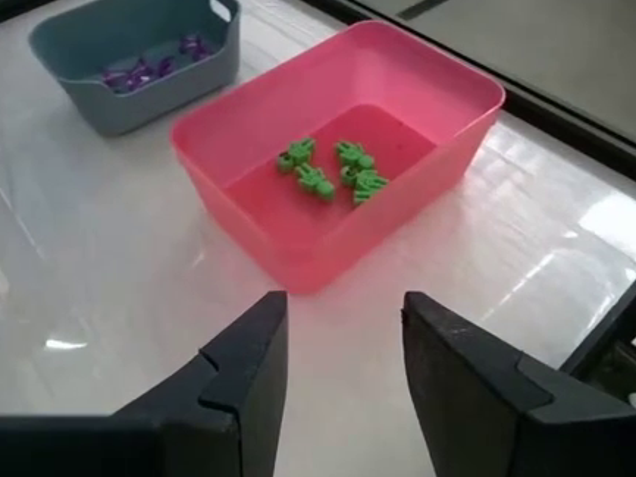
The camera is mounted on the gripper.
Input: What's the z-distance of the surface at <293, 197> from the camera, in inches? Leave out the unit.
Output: 13.3
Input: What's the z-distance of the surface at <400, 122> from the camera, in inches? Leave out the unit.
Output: 15.0
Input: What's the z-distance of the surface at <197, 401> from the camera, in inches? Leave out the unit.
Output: 2.4
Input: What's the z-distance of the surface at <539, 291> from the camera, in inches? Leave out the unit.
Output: 11.5
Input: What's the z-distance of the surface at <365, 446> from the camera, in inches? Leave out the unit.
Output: 9.6
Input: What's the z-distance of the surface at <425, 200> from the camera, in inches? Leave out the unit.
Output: 12.5
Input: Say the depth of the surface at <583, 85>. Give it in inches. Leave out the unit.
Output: 67.8
